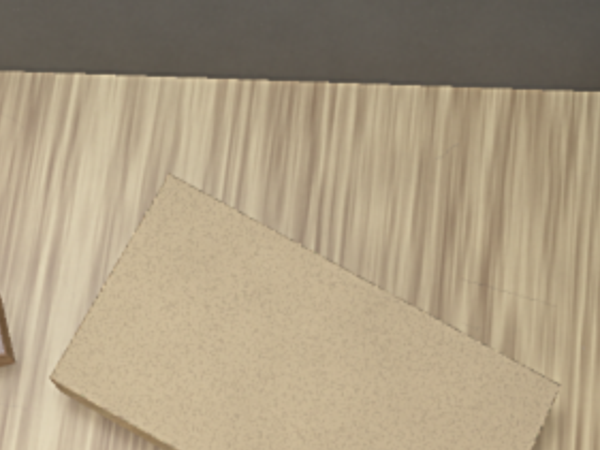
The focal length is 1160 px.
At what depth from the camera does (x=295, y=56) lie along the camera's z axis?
0.535m

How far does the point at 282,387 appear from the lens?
1.552 feet

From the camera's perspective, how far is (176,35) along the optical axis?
51.0 centimetres

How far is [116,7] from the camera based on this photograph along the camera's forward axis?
481 millimetres

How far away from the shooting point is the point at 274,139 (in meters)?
0.557

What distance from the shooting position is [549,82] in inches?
22.40

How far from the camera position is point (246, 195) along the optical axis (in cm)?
54.9

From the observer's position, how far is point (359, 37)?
51.4 centimetres

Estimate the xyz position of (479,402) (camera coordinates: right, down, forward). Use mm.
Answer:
(72, 72, 481)

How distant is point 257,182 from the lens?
1.808 ft
